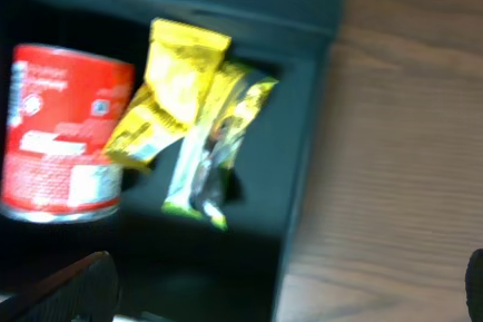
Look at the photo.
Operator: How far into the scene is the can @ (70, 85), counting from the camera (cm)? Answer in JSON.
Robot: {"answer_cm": 20.5}
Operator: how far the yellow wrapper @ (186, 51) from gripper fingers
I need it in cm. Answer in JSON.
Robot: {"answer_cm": 17.1}
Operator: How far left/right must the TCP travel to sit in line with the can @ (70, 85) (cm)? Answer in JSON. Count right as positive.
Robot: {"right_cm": -12.4}
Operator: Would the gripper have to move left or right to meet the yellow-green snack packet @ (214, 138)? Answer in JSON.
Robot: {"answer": "left"}
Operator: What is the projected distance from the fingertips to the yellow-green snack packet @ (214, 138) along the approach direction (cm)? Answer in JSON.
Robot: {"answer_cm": 14.5}
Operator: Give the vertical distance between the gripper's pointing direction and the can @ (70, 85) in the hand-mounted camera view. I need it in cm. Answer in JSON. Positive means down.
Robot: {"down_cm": -1.8}
